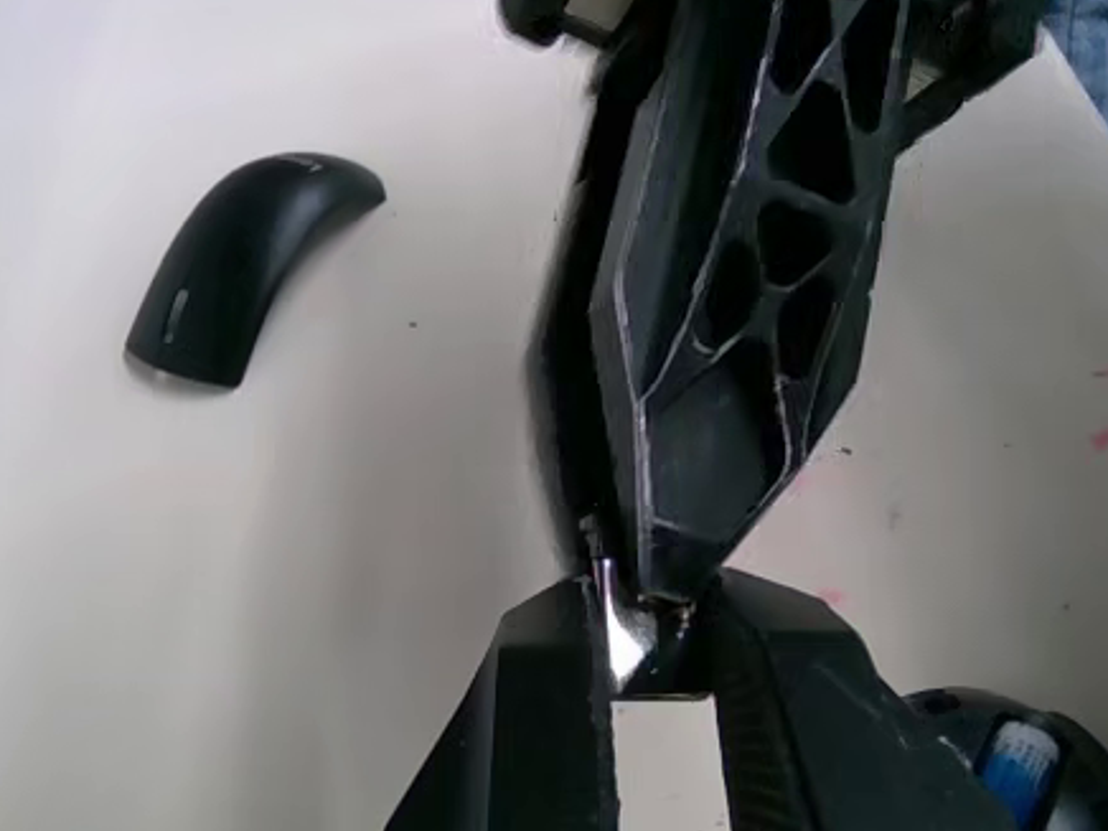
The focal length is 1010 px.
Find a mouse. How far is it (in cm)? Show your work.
Pixel: (270, 212)
Edges: (158, 370), (328, 155)
Size in the image = sqrt((328 - 158)**2 + (370 - 155)**2) = 274 px
Actual size ~ 10.4 cm
Distance = focal length * actual size / size in the image = 1010 * 10.4 / 274 = 38.3 cm
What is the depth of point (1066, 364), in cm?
27.1
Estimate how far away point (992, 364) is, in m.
0.277
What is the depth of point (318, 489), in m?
0.310
